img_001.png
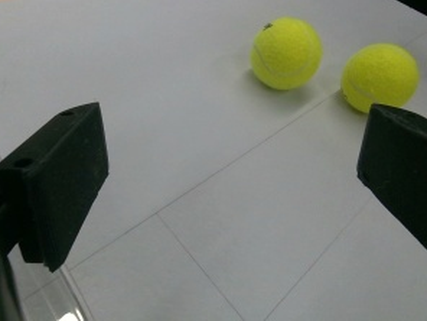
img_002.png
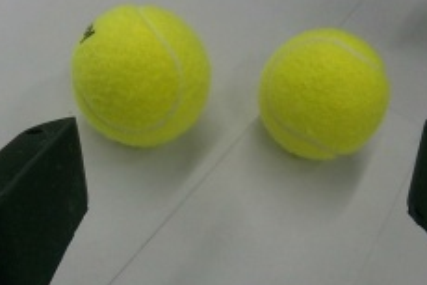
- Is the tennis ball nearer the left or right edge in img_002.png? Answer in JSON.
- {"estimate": "left"}
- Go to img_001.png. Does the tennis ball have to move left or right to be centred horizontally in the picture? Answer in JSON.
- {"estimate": "left"}
